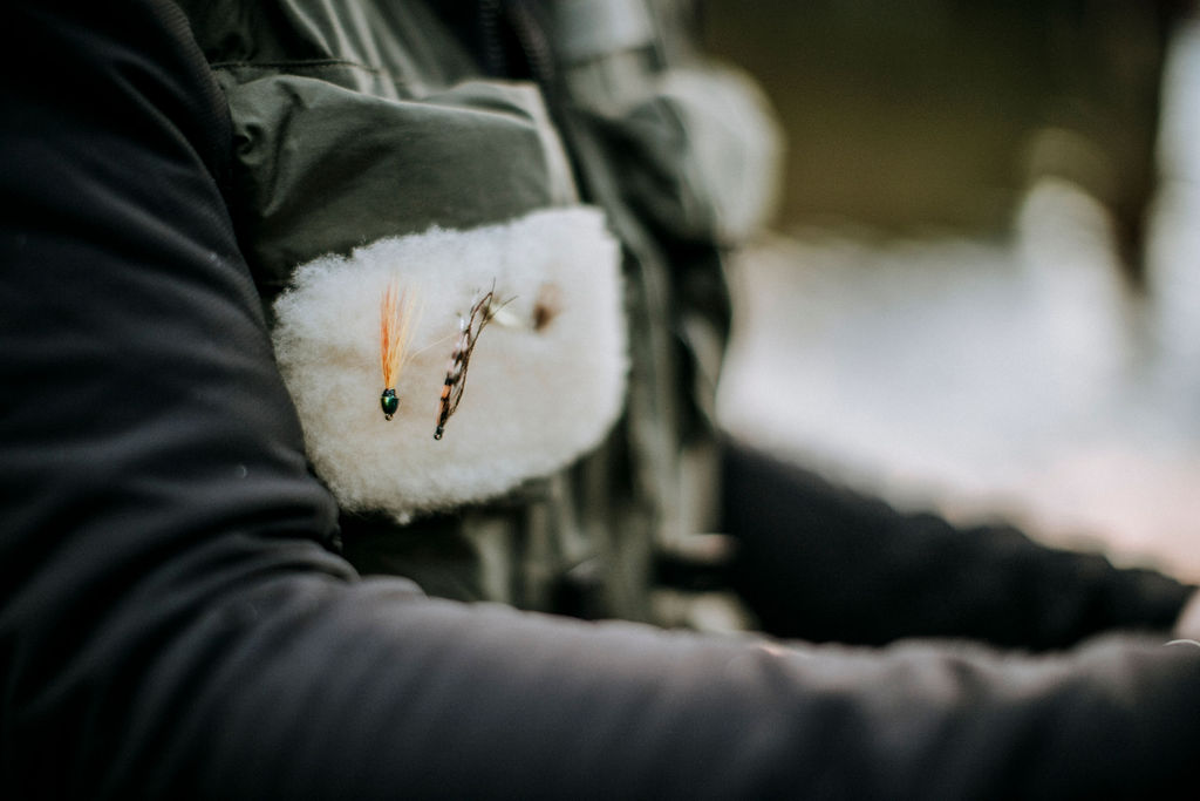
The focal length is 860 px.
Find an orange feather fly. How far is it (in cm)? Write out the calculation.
Location: (394, 341)
Edge pixels: (388, 419), (395, 283)
Size in the image = sqrt((395 - 388)**2 + (419 - 283)**2) = 136 px
Physical size ~ 3.8 cm
Depth = focal length * physical size / size in the image = 860 * 3.8 / 136 = 24.0 cm
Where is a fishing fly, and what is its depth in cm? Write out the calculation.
Location: (463, 355)
Edge pixels: (434, 438), (493, 285)
Size in the image = sqrt((493 - 434)**2 + (438 - 285)**2) = 164 px
Physical size ~ 4.7 cm
Depth = focal length * physical size / size in the image = 860 * 4.7 / 164 = 24.6 cm
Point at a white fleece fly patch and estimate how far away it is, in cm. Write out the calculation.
Location: (505, 378)
Edge pixels: (301, 418), (620, 298)
Size in the image = sqrt((620 - 301)**2 + (418 - 298)**2) = 341 px
Physical size ~ 10.2 cm
Depth = focal length * physical size / size in the image = 860 * 10.2 / 341 = 25.7 cm
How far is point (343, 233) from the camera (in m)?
0.239
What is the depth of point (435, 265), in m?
0.247
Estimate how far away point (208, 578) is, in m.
0.184
